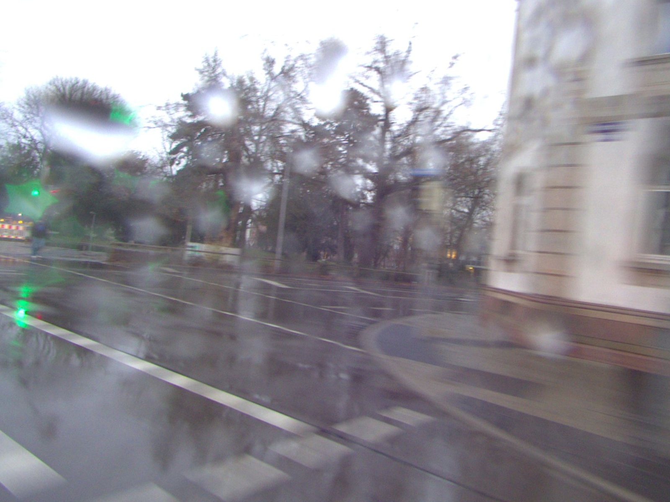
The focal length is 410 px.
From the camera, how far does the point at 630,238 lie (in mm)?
7365

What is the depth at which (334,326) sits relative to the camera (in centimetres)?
925

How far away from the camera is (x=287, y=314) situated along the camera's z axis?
1018 centimetres

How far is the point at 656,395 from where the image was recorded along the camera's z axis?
6.92 meters

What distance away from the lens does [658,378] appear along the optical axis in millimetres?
6715

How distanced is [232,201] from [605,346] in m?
29.3

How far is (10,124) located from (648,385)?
5357cm

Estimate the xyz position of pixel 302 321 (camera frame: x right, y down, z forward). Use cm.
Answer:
(-74, 155, 951)

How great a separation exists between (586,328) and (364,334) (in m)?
4.36

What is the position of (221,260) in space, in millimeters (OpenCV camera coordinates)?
(-6847, 557, 25532)

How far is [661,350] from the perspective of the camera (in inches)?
272

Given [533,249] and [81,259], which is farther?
[81,259]

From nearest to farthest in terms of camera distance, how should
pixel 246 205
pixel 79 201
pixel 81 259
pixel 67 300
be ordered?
pixel 67 300
pixel 81 259
pixel 246 205
pixel 79 201

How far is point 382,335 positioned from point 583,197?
4.86m

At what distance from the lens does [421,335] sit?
848 cm

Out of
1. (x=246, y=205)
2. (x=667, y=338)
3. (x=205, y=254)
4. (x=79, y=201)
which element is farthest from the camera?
(x=79, y=201)

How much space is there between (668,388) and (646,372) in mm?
366

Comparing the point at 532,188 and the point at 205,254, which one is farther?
the point at 205,254

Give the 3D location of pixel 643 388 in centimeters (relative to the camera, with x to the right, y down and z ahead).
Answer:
(474, 203, 605)

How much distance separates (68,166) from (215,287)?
1565 inches

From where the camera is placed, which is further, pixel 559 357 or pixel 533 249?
pixel 533 249

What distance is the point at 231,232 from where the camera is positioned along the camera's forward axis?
33.5 meters

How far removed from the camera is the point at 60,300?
843 cm
